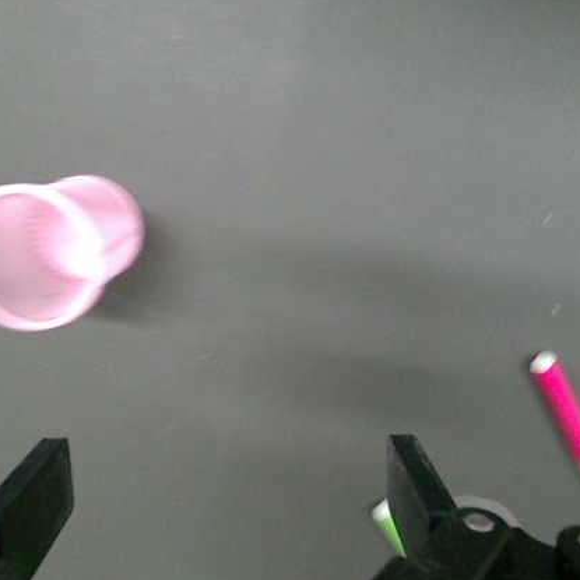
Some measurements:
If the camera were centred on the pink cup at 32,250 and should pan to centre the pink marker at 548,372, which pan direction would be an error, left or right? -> Left.
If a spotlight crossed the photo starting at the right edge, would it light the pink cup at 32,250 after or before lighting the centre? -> After.
